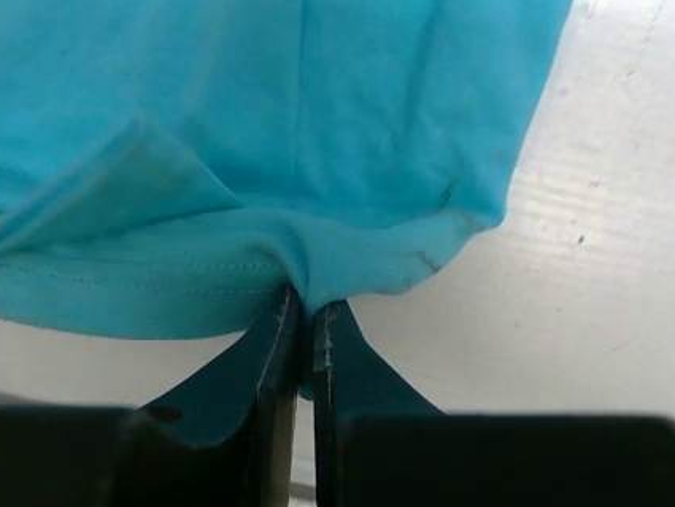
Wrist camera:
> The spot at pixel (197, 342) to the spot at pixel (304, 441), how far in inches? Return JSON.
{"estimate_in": 2.0}
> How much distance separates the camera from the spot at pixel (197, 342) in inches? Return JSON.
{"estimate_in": 8.4}
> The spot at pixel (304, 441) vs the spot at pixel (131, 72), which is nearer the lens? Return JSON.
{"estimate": "spot at pixel (131, 72)"}
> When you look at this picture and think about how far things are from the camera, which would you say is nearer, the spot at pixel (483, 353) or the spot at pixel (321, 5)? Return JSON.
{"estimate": "spot at pixel (321, 5)"}
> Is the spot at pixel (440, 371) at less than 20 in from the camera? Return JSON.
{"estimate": true}
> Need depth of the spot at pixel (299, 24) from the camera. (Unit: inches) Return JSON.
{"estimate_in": 6.6}
